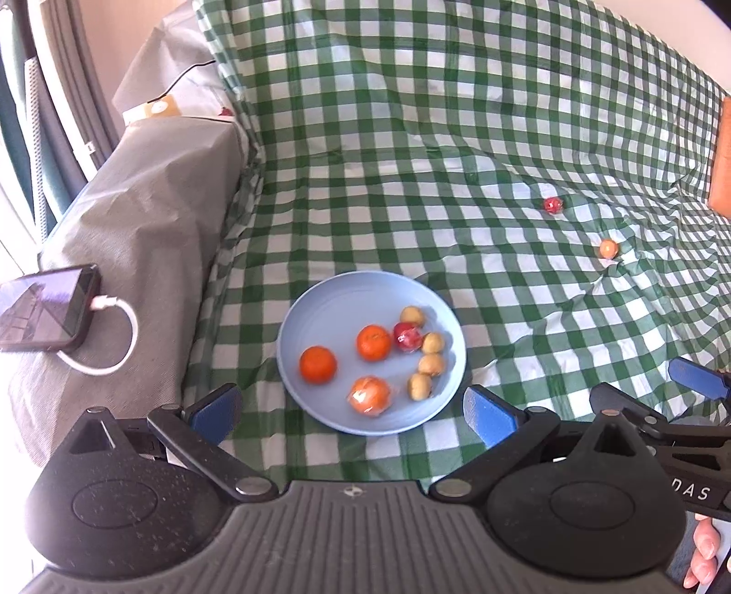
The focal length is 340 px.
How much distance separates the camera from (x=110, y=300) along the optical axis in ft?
0.663

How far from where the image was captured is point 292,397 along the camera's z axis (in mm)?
325

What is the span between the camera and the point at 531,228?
48.5cm

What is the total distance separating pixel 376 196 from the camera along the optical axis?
0.517 meters

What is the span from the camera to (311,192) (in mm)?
523

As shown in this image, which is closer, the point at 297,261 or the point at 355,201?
the point at 297,261

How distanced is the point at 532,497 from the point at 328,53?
63.3 centimetres

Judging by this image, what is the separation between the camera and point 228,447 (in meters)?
0.282

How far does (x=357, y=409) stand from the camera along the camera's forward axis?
0.303 metres

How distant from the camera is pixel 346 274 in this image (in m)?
0.393

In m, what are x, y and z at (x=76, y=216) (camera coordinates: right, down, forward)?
(-0.289, -0.091, 0.254)

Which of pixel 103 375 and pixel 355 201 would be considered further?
pixel 355 201

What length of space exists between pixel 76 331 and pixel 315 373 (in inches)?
8.55

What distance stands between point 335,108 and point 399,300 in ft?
1.234

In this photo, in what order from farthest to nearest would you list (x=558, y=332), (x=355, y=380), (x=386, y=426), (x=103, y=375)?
(x=558, y=332)
(x=355, y=380)
(x=386, y=426)
(x=103, y=375)

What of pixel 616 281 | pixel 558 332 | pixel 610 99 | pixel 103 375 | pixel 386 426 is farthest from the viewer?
pixel 610 99

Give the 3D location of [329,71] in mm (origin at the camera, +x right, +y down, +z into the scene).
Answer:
(-47, -404, 490)

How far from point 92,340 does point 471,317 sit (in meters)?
0.387

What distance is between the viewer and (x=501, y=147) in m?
0.563

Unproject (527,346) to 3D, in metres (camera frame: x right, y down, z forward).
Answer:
(0.201, 0.049, 0.363)

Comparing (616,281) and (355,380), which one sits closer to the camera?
(355,380)

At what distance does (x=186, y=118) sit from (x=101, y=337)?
34.9 cm

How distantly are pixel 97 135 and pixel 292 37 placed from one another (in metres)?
0.589
